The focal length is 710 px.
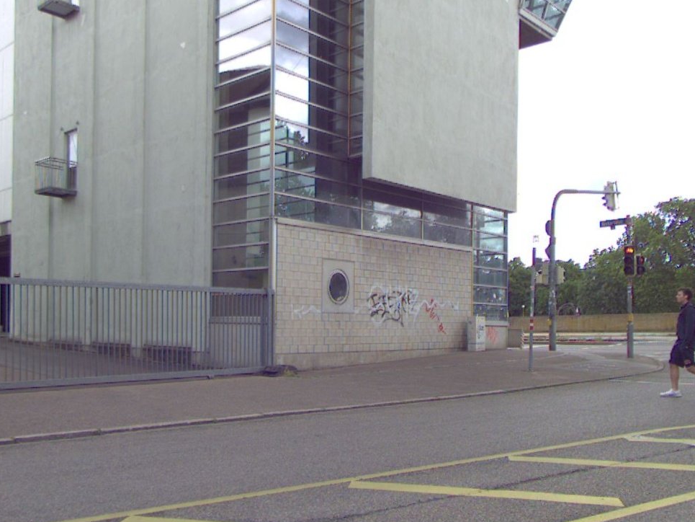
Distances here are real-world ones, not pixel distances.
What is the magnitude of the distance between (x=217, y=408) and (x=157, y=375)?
4.68 metres

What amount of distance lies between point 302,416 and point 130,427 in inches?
95.8

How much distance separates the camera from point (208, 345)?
734 inches

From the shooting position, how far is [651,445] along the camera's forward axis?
25.6 feet

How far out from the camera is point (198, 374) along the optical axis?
15.1 metres

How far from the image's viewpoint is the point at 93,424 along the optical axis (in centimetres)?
910

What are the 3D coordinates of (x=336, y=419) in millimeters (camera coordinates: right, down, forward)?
(-156, 2102, 9756)

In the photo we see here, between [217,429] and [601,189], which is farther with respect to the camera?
[601,189]

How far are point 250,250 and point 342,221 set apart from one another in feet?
30.2

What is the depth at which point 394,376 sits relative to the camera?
15.3 m

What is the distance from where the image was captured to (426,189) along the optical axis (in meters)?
22.5

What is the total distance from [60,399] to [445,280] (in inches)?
594

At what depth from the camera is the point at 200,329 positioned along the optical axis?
1864 cm

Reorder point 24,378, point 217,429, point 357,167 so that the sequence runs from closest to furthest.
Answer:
point 217,429, point 24,378, point 357,167

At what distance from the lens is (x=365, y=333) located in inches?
797

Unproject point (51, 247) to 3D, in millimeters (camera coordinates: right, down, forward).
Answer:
(-10550, -485, 24462)

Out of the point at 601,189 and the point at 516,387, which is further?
the point at 601,189

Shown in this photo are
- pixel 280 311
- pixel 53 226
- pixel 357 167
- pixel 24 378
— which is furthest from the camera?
pixel 53 226

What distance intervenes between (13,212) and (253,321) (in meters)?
14.0

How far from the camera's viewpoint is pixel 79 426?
29.4 ft

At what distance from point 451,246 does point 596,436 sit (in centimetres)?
1597

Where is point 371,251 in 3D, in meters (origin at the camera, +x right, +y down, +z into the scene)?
(0.67, -0.23, 20.70)

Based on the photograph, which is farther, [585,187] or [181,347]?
[585,187]
